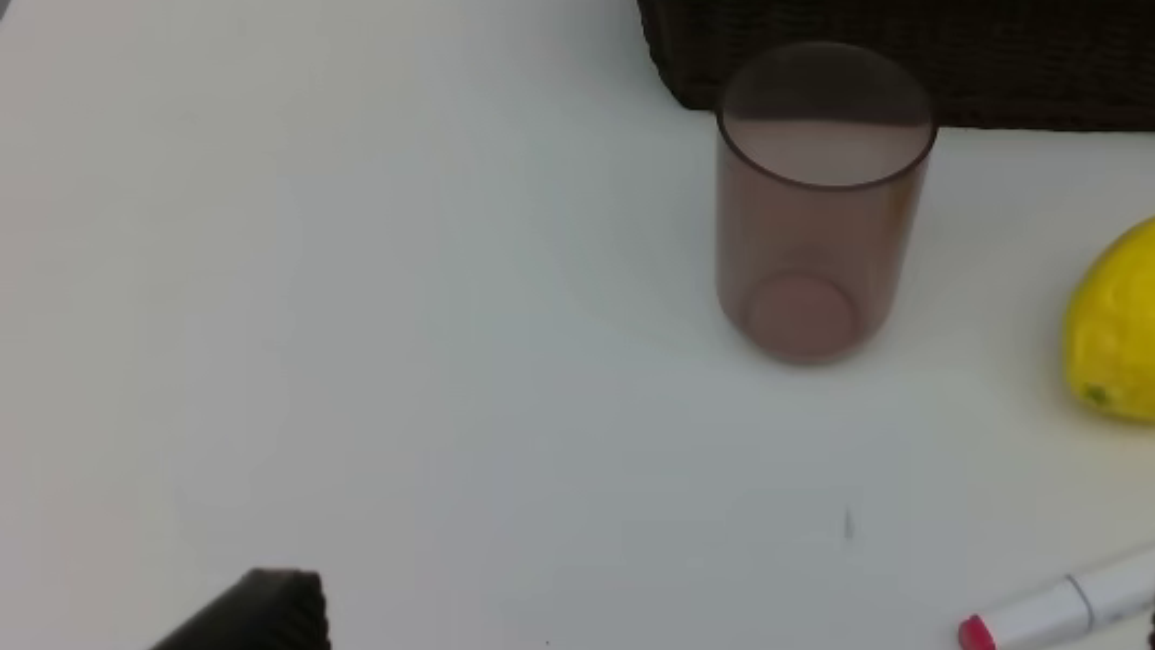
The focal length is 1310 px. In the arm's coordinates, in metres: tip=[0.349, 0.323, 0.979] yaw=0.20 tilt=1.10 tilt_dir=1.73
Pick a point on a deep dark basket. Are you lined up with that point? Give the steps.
Deep dark basket: at (972, 1)
Where the gripper would land if it went straight down: below the image
Gap right in the image ≈ 0.108 m
Gap up in the image ≈ 0.323 m
Image right, in the arm's axes = (cos(yaw), sin(yaw)) = (cos(0.20), sin(0.20)) = (0.980, 0.199)
Image up, in the arm's axes = (-sin(yaw), cos(yaw)) = (-0.199, 0.980)
Move = gap right · image right + gap up · image up = 0.108 · (0.980, 0.199) + 0.323 · (-0.199, 0.980) = (0.042, 0.338) m
Goal = tip + move = (0.349, 0.323) + (0.042, 0.338) = (0.391, 0.661) m
Length of the move = √(0.042² + 0.338²) = 0.341 m
Lined up (within 0.02 m)? 0.341 ≥ 0.02, so no
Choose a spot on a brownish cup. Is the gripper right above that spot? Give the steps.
Brownish cup: at (821, 204)
Where the gripper would land if it went straight down: below the image
Gap right in the image ≈ 0.045 m
Gap up in the image ≈ 0.207 m
Image right, in the arm's axes = (cos(yaw), sin(yaw)) = (cos(0.20), sin(0.20)) = (0.980, 0.199)
Image up, in the arm's axes = (-sin(yaw), cos(yaw)) = (-0.199, 0.980)
Move = gap right · image right + gap up · image up = 0.045 · (0.980, 0.199) + 0.207 · (-0.199, 0.980) = (0.003, 0.212) m
Goal = tip + move = (0.349, 0.323) + (0.003, 0.212) = (0.352, 0.535) m
Length of the move = √(0.003² + 0.212²) = 0.212 m
Lined up (within 0.02 m)? 0.212 ≥ 0.02, so no
